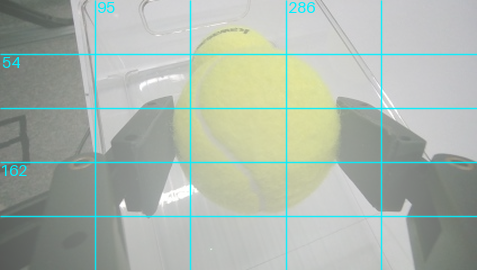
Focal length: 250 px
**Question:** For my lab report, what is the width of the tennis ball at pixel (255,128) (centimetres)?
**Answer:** 6.5 cm.

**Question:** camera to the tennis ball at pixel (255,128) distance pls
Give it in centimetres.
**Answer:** 8.3 cm.

